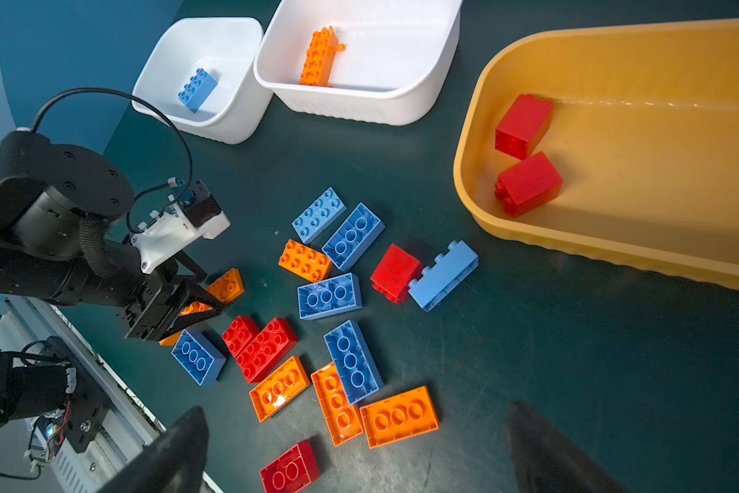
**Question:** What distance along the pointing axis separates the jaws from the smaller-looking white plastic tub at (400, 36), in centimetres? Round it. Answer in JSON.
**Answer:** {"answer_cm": 41}

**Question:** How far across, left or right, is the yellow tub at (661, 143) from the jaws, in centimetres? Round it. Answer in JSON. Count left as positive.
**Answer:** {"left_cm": -27}

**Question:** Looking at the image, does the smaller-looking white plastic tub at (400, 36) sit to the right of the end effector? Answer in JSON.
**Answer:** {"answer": true}

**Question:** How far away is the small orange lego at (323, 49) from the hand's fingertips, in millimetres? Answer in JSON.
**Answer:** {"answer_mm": 445}

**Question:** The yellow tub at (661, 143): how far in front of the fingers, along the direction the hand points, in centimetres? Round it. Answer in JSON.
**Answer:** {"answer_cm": 21}

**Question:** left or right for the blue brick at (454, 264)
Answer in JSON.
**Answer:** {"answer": "right"}

